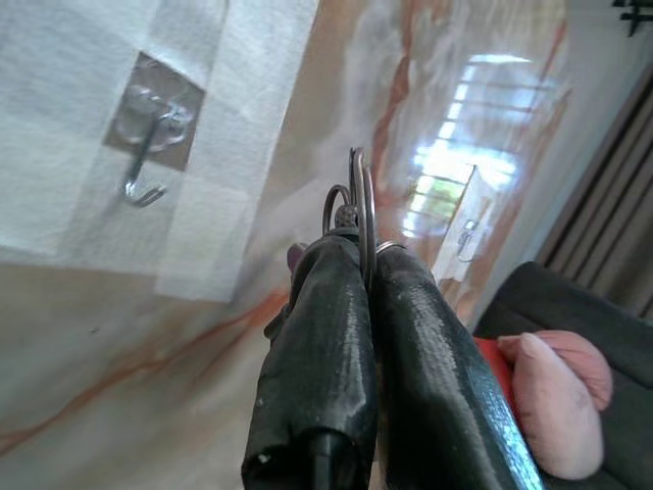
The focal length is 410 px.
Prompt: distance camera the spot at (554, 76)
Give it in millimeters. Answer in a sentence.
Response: Judging by eye, the spot at (554, 76) is 395 mm from the camera.

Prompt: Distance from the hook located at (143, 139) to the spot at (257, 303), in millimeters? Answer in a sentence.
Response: distance from the spot at (257, 303) to the hook located at (143, 139) is roughly 87 mm

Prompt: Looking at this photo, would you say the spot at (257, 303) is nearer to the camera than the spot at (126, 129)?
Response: no

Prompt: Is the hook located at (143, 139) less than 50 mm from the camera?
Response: no

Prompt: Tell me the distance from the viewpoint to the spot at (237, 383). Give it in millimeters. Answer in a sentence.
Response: From where the picture was taken, the spot at (237, 383) is about 186 mm away.

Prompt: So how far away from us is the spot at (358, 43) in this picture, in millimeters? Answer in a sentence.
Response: From where the picture was taken, the spot at (358, 43) is about 151 mm away.

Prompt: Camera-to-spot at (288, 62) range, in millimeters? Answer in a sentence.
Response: The camera is separated from the spot at (288, 62) by 128 mm.

